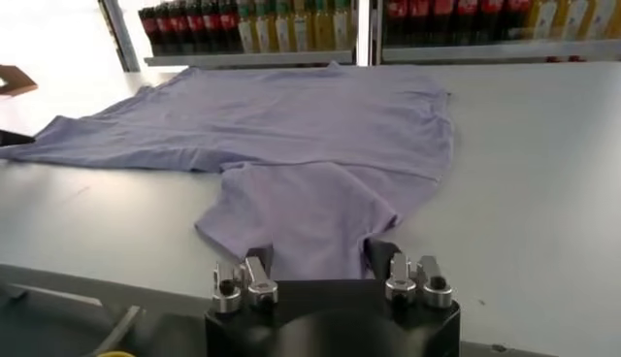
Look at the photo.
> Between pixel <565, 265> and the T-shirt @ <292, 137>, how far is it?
28.6 cm
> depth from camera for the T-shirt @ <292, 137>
39.0 cm
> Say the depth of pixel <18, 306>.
100.1 cm
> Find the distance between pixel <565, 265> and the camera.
21.3 cm
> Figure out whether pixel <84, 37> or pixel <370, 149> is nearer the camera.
pixel <370, 149>
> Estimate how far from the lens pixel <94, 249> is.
26.2 cm
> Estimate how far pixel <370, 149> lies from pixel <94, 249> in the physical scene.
27.7 cm
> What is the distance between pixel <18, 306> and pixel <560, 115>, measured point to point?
146.5 cm
